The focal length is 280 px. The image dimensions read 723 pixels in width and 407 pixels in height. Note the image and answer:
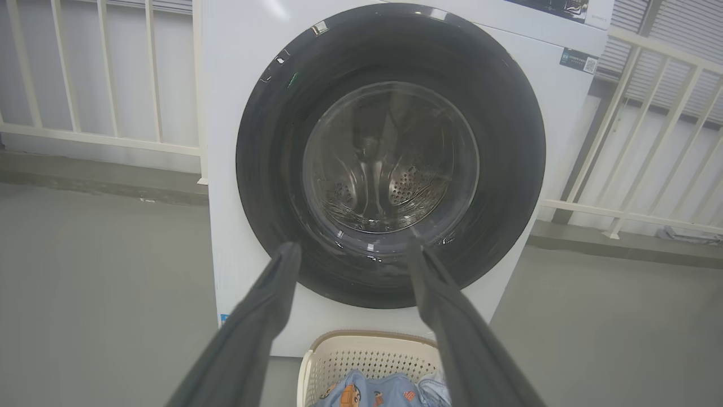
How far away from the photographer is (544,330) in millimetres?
904

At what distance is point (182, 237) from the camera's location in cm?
105.7

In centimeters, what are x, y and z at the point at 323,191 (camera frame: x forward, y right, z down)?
(51.5, -6.9, -4.7)

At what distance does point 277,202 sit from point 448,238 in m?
0.316

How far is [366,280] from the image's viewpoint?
52.4 centimetres

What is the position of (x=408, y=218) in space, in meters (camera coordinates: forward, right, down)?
(0.569, 0.097, 0.002)

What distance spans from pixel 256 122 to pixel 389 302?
0.391 m

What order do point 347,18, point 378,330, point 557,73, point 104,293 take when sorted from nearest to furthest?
point 347,18 → point 557,73 → point 378,330 → point 104,293

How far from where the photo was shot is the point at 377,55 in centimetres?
38.4

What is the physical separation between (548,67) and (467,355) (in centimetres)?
53.2

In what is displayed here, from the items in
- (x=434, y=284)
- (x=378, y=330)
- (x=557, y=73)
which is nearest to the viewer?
(x=434, y=284)

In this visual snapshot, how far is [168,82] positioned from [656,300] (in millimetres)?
2377

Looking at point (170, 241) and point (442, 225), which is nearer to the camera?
point (442, 225)

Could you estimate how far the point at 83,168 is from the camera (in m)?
1.332

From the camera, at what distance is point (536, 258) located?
1.385 m

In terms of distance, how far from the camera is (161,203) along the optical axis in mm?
1280

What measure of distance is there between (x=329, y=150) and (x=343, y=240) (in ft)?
0.562

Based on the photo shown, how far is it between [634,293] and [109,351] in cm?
188.9

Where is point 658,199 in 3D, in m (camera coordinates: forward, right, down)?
(1.529, 1.729, -0.108)

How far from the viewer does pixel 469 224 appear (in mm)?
505

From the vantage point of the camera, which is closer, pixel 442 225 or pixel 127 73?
pixel 442 225

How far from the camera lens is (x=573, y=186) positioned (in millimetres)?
1603

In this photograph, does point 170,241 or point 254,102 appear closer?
point 254,102
